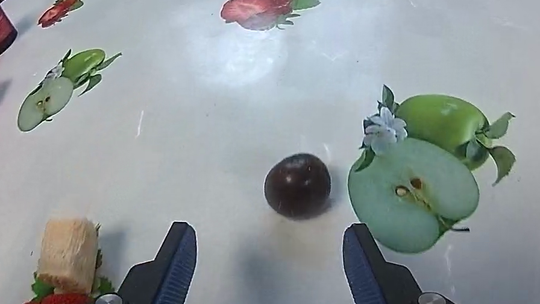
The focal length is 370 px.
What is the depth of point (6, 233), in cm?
18.1
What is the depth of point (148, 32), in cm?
27.9
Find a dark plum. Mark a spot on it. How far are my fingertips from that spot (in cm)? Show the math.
Where the fingertips would meet: pixel (270, 238), depth ≈ 12.9 cm
Dark plum: pixel (299, 182), depth ≈ 14.4 cm
Forward = object depth − fingertip depth = 14.4 − 12.9 = 1.5 cm
Right of the fingertips ≈ 1.1 cm
Down from the fingertips ≈ -1.8 cm
Distance = √(forward² + right² + down²) = √(1.5² + 1.1² + (-1.8)²) = 2.6 cm
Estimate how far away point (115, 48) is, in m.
0.276
